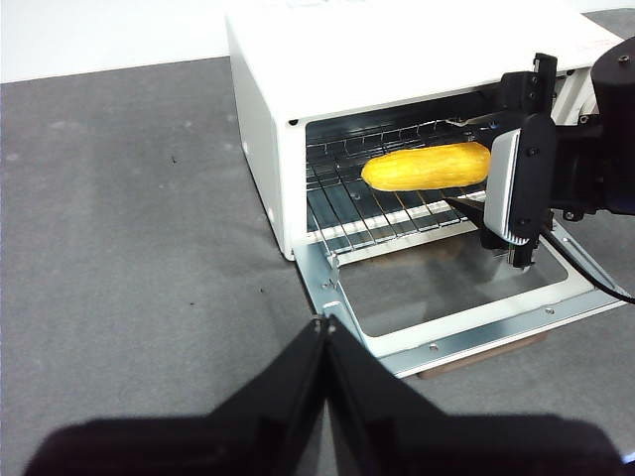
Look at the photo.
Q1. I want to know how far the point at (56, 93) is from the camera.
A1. 0.735 metres

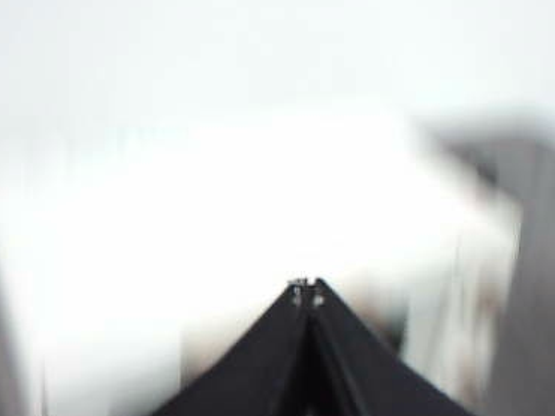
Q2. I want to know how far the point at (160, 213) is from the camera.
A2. 0.463 metres

